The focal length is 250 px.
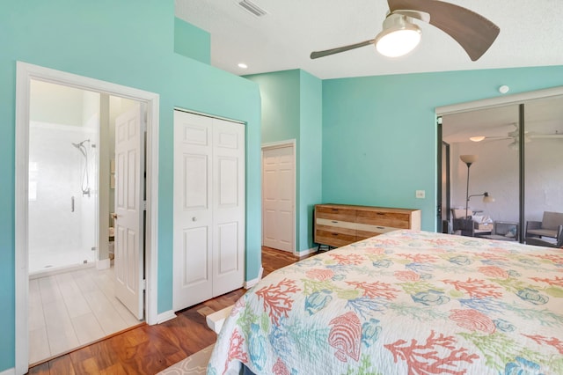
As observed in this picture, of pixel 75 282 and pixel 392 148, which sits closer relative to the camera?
pixel 75 282

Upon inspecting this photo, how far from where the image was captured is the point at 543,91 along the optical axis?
2.80 metres

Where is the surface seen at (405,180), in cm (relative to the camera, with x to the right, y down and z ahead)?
(185, -11, 379)

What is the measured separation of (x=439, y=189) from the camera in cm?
357

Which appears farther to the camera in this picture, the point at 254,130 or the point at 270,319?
the point at 254,130

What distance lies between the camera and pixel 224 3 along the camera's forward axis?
8.30 feet

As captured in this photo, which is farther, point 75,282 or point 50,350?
point 75,282

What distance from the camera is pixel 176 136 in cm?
239

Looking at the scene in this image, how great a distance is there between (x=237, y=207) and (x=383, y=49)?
80.7 inches

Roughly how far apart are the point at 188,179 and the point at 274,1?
185cm

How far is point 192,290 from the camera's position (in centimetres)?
253

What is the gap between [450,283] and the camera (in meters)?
1.17

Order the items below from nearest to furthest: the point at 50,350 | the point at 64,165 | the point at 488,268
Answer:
the point at 488,268, the point at 50,350, the point at 64,165

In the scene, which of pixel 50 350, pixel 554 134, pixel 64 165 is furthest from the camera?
pixel 64 165

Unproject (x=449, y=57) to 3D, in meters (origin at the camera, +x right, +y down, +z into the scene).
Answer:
(1.97, -1.52, 2.99)

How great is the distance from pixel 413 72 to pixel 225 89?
8.94 feet

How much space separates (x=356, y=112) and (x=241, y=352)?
13.0 feet

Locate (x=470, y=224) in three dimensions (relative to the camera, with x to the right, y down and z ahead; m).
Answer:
(2.55, 0.49, 3.44)

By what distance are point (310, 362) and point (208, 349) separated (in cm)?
135

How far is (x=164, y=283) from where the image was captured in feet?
7.49

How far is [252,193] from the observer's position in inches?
120

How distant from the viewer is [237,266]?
2.93 m

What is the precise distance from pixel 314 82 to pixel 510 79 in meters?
2.62
